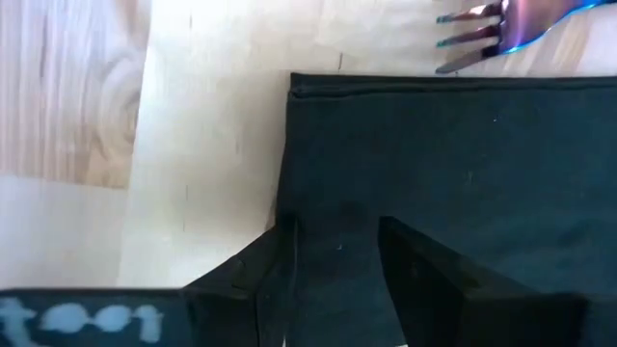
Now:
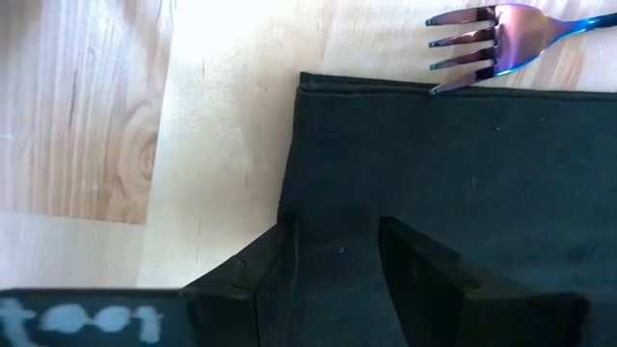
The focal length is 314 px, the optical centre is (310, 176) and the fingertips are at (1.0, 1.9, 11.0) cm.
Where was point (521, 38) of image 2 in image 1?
[528, 14]
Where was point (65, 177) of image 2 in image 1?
[37, 136]
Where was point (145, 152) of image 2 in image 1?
[126, 112]
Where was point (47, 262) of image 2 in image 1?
[22, 227]
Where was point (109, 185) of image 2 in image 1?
[87, 146]
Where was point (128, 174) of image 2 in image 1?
[108, 135]
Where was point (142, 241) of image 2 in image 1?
[125, 206]
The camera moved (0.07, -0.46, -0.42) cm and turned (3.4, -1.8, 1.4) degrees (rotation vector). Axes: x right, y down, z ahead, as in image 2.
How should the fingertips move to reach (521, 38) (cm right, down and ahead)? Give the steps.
Match in image 1: (528, 14)
Lens distortion: small
Without the rotation = (528, 14) rotated by (-3.4, 1.8, -1.4) degrees = (532, 28)
Disparity in x = 532 − 521 = 11 px
Pixels from centre = 532 − 310 = 222 px
Depth = (focal length × move right − pixels from centre × move ahead) ÷ disparity = (314 × 0.07 − 222 × (-0.42)) ÷ 11 = (21.98 − (-93.24)) ÷ 11 = 115.22 ÷ 11 = 10.5 cm
Right of the camera ≈ 7.2 cm
Down from the camera ≈ -4.7 cm
From the fingertips = (right, down, depth) − fingertips = (7.2, -4.7, 10.5) − (1.0, 1.9, 11.0) = (6.2, -6.6, -0.5) cm
Between the fingers? no
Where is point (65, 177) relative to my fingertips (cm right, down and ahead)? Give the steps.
Match in image 1: (37, 136)
Lens distortion: small, but the shift is too small to rely on once the turn is undone
Estimated depth ≈ 9.0 cm
Right of the camera ≈ -7.2 cm
Down from the camera ≈ 0.0 cm
From the fingertips = (right, down, depth) − fingertips = (-7.2, 0.0, 9.0) − (1.0, 1.9, 11.0) = (-8.2, -1.9, -2.0) cm
Between the fingers? no
